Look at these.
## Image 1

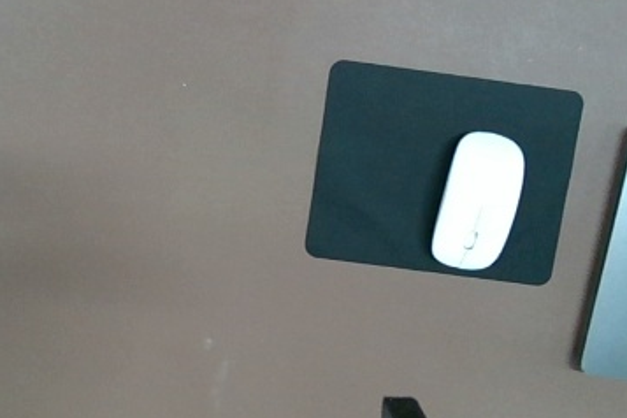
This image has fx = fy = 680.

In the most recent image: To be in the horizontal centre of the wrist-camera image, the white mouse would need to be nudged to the left.
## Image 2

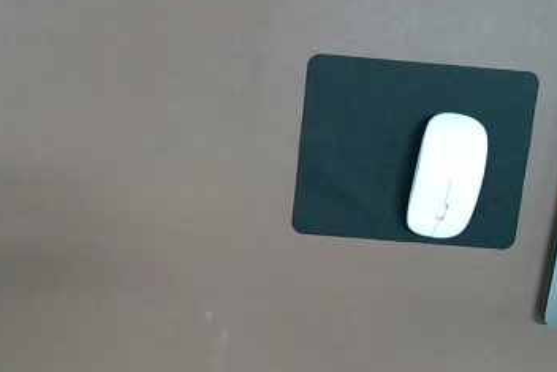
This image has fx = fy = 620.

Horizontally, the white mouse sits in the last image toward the right.
